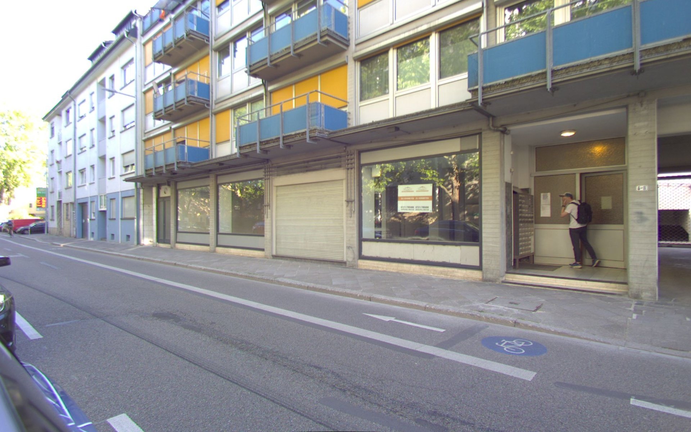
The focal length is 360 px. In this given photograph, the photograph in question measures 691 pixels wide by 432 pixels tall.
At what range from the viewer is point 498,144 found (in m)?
7.78

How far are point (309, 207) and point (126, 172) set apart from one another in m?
18.0

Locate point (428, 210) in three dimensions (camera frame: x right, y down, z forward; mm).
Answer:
(2225, -101, 9055)

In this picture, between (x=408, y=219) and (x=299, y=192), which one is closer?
(x=299, y=192)

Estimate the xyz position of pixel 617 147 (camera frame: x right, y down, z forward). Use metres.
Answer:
(6.48, -1.53, 8.41)

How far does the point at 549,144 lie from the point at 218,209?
41.7 ft

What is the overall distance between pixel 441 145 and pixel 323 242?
15.4 feet

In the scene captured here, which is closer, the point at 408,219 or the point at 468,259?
the point at 468,259

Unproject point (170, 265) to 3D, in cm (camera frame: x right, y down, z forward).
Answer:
(-622, 181, 1314)

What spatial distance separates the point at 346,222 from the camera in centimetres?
1072

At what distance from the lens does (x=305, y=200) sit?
12.0 metres

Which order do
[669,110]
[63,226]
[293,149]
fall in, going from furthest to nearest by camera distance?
[63,226] → [293,149] → [669,110]

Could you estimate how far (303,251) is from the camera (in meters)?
12.1

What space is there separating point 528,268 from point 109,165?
2708cm

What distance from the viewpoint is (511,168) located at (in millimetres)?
8246

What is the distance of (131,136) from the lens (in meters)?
22.2

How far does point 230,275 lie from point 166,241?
10.4 metres

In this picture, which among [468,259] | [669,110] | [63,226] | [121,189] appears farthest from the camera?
[63,226]

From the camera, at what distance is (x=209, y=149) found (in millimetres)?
15902

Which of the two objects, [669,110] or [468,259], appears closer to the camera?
[669,110]

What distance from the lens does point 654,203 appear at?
6085 mm

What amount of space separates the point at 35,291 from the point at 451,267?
948cm

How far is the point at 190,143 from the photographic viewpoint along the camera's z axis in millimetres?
17260
